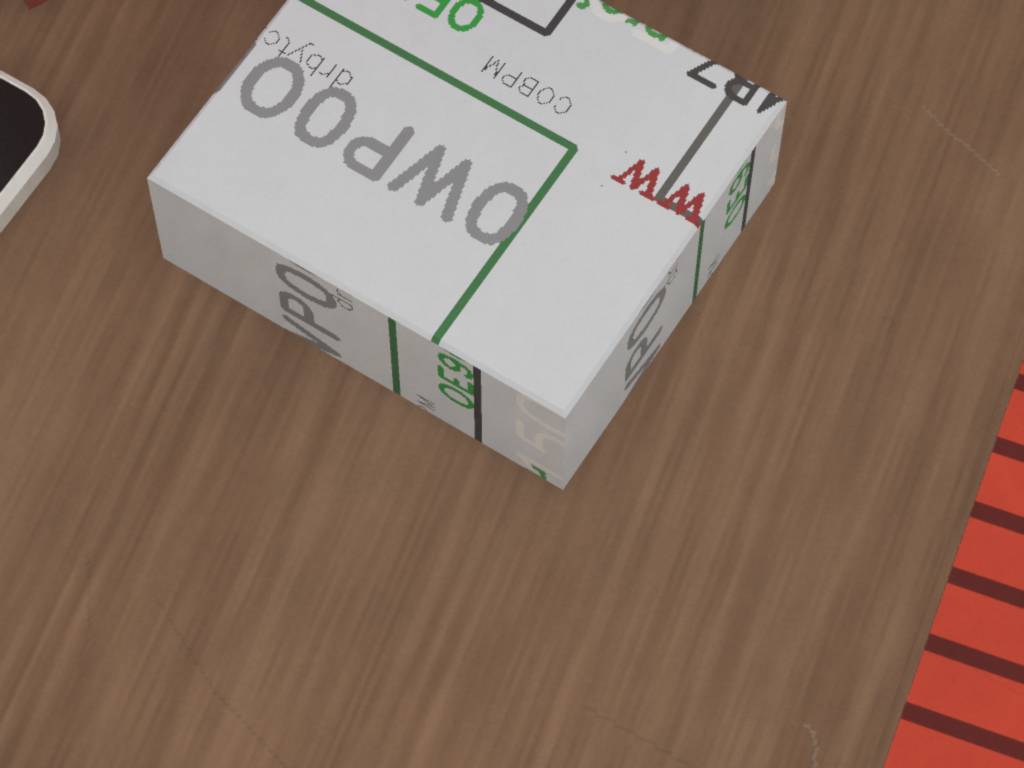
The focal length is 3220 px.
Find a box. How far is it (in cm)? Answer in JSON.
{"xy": [472, 201], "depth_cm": 56.2}
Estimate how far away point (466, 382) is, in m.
0.56
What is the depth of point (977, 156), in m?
0.60
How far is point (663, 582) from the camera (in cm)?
56.4
